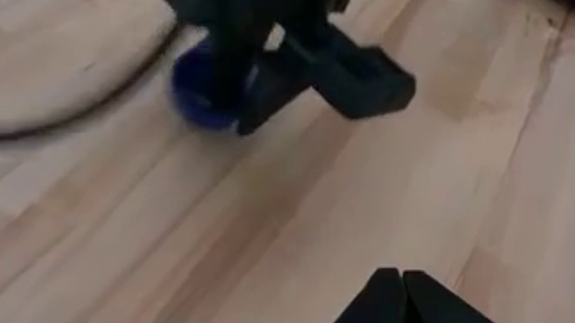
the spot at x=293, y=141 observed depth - 39 centimeters
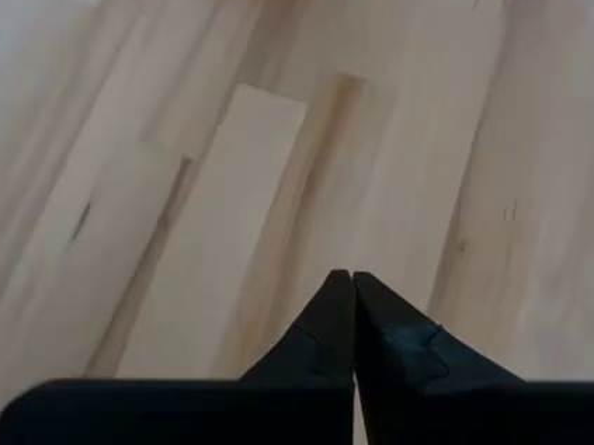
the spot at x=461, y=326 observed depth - 23 centimeters
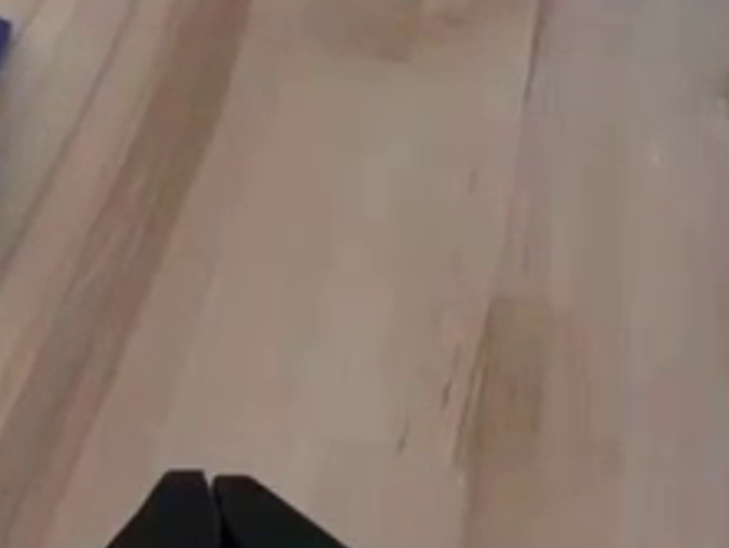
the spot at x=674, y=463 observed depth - 35 centimeters
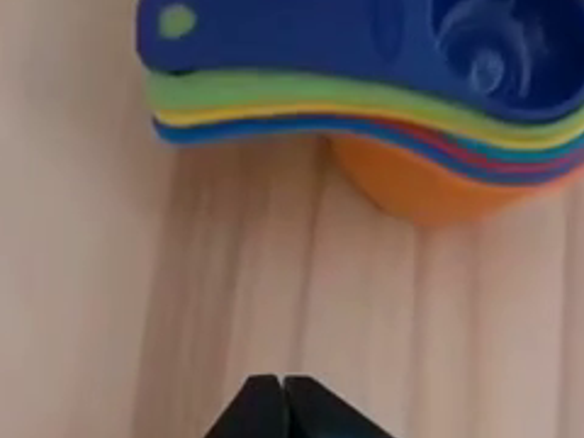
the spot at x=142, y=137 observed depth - 26 centimeters
